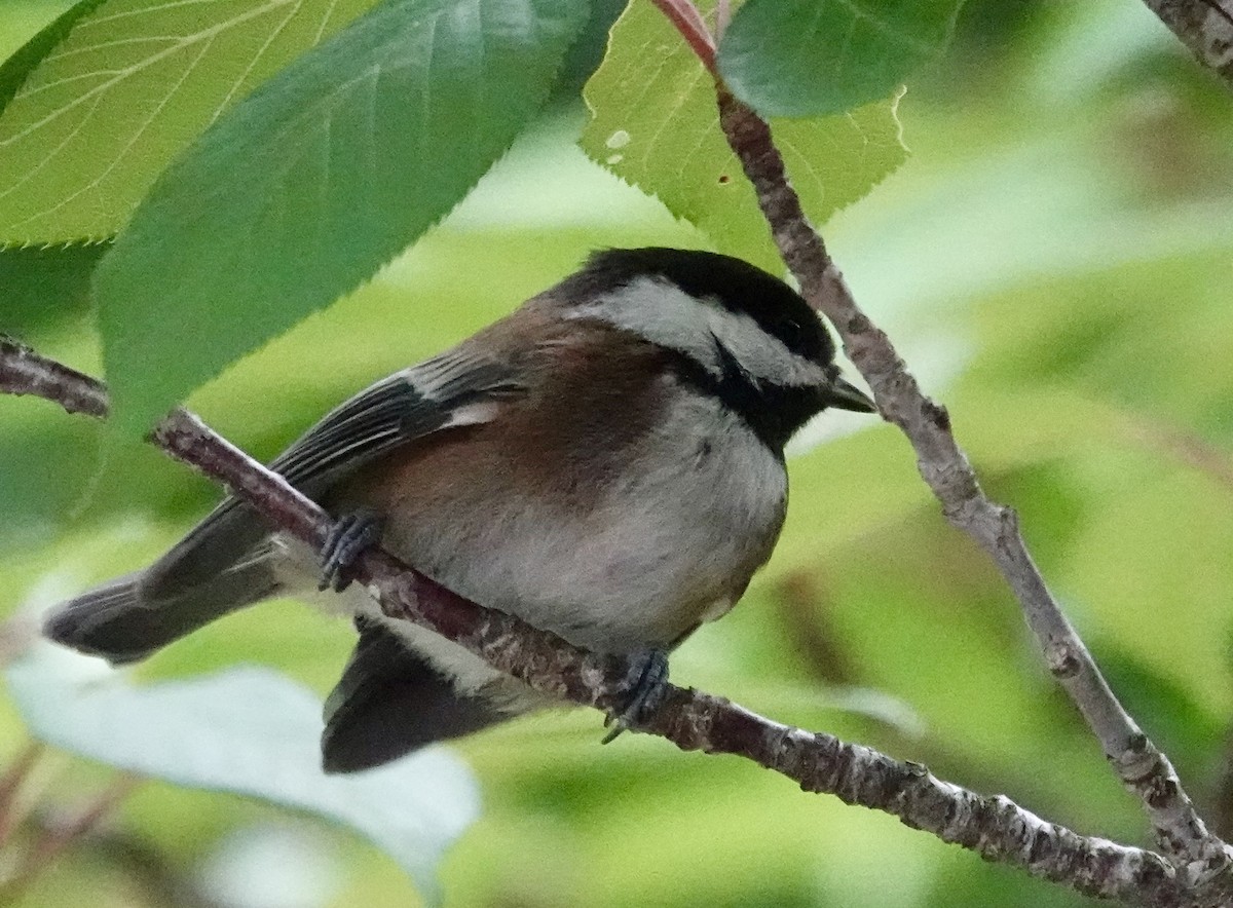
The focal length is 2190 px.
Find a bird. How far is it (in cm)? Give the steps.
Location: (524, 493)
Endpoints: (55, 641), (832, 345)
Apparent span = √((832 − 55)² + (641 − 345)²) = 831 px
Actual span ≈ 10.2 cm
Depth = focal length × actual span ÷ apparent span = 2190 × 10.2 ÷ 831 = 26.9 cm
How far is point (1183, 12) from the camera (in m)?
0.184
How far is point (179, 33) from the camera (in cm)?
20.0
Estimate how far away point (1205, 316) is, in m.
0.270
